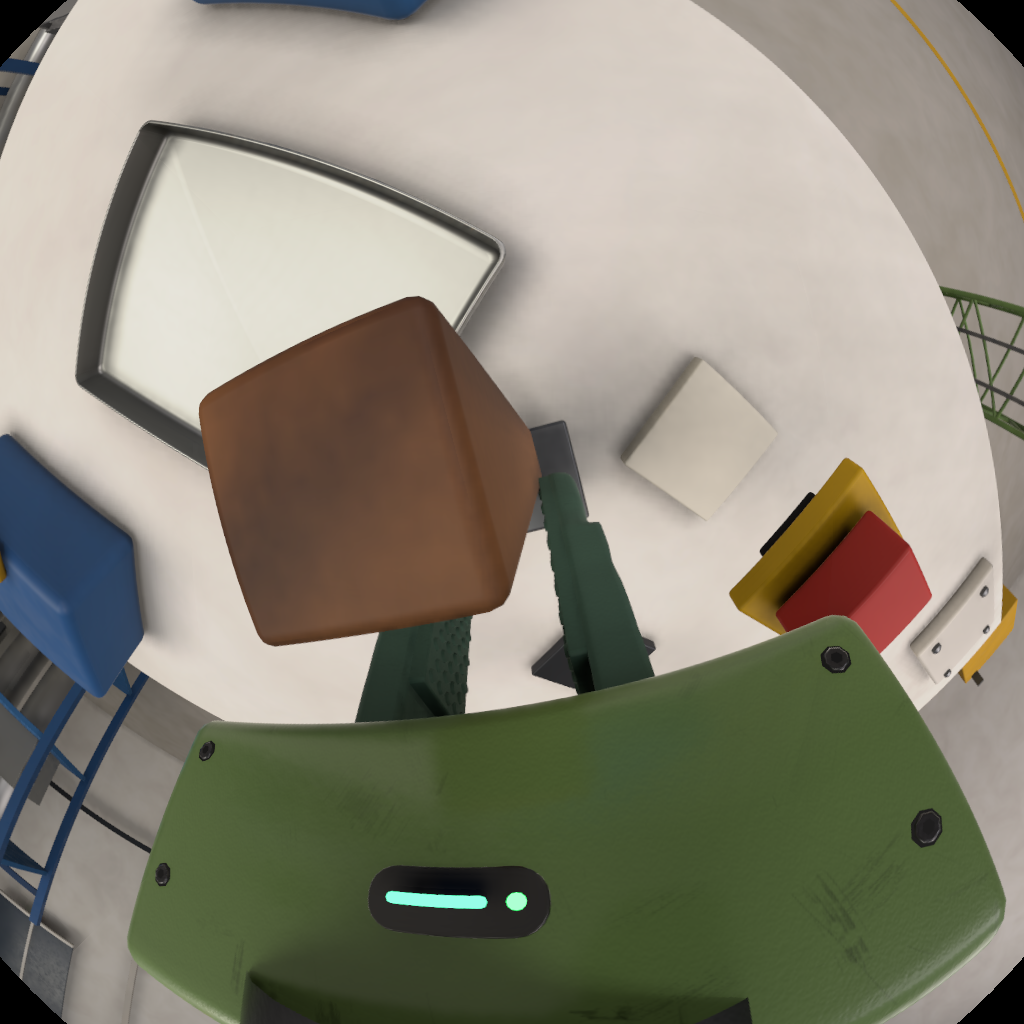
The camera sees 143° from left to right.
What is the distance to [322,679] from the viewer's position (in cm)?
40.7

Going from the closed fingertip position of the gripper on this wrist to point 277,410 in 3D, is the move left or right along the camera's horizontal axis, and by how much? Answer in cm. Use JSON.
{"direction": "left", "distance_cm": 1.7}

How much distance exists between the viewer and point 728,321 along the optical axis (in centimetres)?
22.9

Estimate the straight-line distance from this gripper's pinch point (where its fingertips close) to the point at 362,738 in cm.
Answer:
10.7

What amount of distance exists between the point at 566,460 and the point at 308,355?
6.80 inches

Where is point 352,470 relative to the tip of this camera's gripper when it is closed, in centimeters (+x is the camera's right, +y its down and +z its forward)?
(-1.0, 0.3, -11.7)

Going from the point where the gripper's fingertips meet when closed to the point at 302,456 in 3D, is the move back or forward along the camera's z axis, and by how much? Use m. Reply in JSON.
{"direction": "back", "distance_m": 0.117}

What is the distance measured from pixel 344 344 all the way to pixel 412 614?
0.071ft

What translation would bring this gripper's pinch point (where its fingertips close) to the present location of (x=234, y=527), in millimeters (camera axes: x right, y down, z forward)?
(-23, 7, -115)

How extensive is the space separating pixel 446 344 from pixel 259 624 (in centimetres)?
3.0

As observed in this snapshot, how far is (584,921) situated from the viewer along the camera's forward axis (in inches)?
0.90

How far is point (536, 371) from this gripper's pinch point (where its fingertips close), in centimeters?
13.4

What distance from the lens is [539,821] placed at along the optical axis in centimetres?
3.3

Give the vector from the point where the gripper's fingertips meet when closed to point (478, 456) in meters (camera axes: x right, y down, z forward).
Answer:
(0.000, 0.001, -0.115)

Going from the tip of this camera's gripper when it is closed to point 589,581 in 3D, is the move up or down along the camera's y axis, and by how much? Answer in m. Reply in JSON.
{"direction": "down", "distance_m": 0.020}

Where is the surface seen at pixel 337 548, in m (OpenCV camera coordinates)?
(-0.014, 0.003, 0.030)

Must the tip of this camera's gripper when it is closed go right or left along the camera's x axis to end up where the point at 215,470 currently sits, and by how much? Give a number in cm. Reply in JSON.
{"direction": "left", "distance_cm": 2.5}

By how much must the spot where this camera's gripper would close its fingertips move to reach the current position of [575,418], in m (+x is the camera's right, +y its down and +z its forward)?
(0.045, -0.057, 0.119)

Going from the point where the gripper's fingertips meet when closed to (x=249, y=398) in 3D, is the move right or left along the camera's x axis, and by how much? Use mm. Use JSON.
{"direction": "left", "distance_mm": 20}

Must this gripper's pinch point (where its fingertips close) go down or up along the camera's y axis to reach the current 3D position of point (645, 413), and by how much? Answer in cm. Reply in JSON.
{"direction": "up", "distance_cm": 6.2}
